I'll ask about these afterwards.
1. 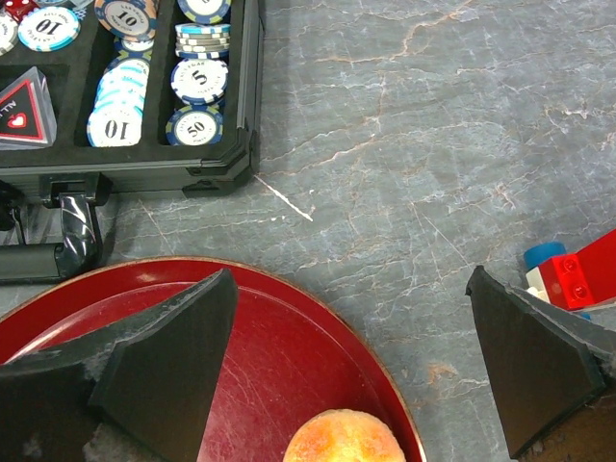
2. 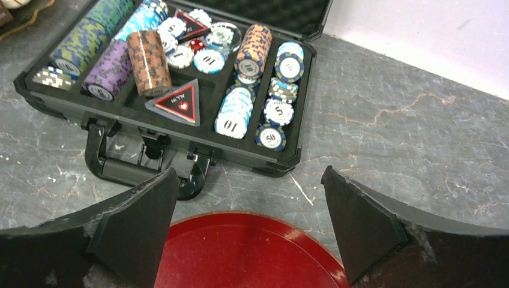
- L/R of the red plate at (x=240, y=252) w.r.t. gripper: Left
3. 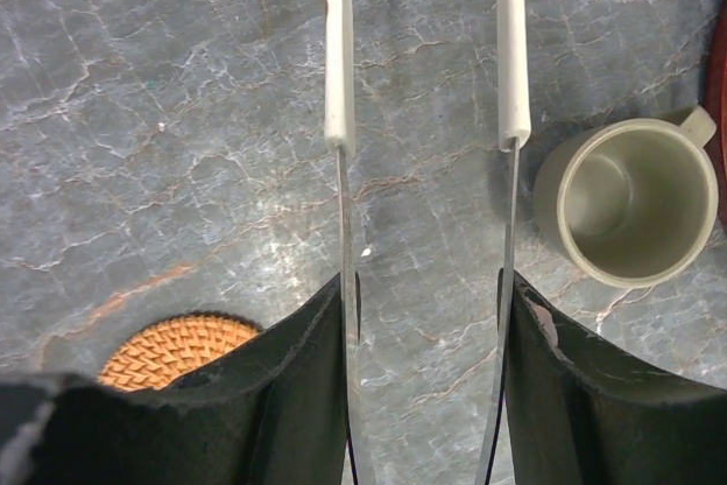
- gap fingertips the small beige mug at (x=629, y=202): 0.134 meters
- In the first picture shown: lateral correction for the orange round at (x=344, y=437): Left: 0.005 meters
